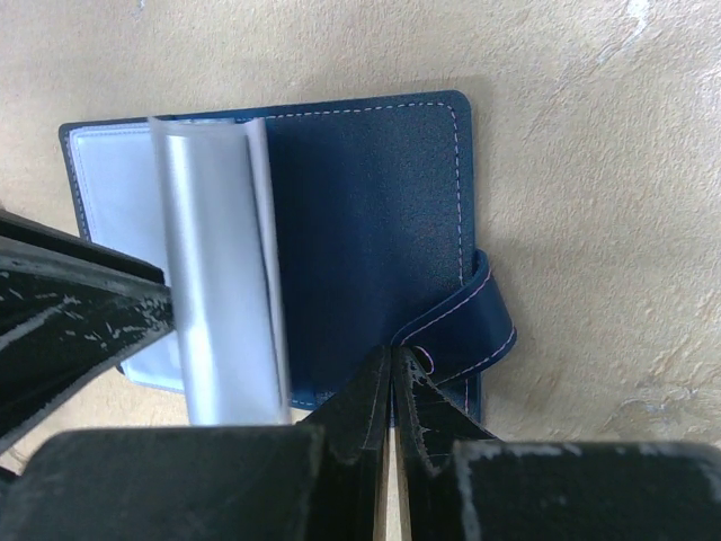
What distance separates point (x=144, y=389) from the camera? Roughly is fine. Write numbers in words.
Answer:
Nine inches
Ranking point (x=292, y=124) and point (x=293, y=372) by distance from the camera, which comes out farther?
Answer:
Point (x=293, y=372)
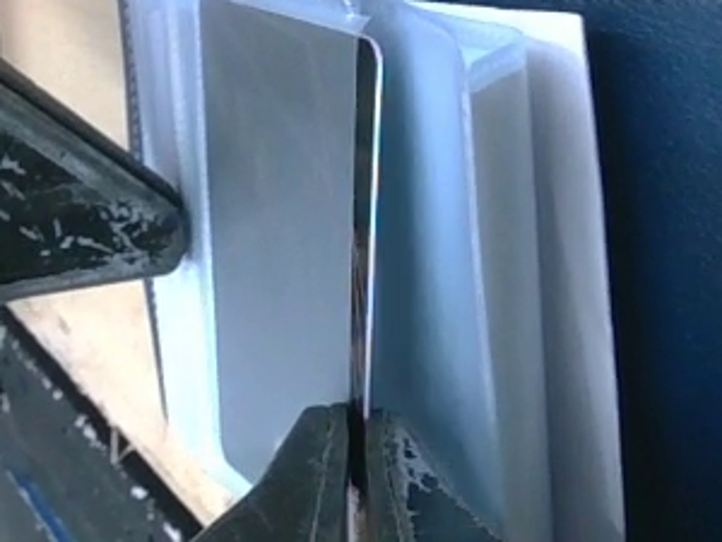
What distance separates point (x=703, y=458) from the camera? Roughly is fine. Write numbers in words.
Answer:
Five inches
Ranking point (x=521, y=386) and point (x=164, y=203) by distance from the camera, which comes out farther?
Answer:
Point (x=164, y=203)
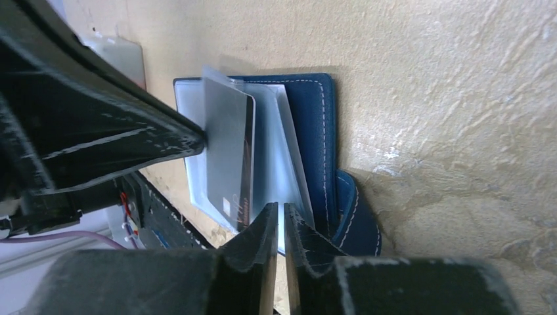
What distance separates point (x=424, y=115) from the camera? Roughly is fine. Write numbers in words.
Answer:
Four inches
Ranking point (x=175, y=197) and point (x=401, y=134) by distance from the camera, which comes out farther?
Answer:
Point (x=175, y=197)
